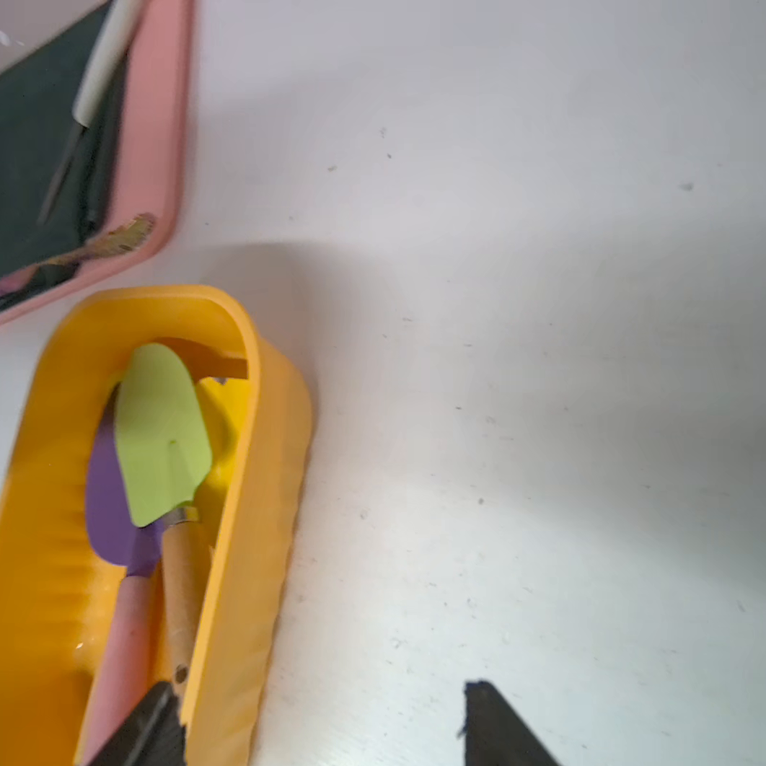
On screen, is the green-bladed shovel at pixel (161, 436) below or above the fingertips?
Above.

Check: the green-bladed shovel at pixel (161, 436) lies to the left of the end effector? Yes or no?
Yes.

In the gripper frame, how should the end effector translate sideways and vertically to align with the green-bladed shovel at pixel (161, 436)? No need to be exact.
Left by 0.08 m / down by 0.03 m.

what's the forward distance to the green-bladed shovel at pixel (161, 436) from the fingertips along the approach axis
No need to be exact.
0.16 m.

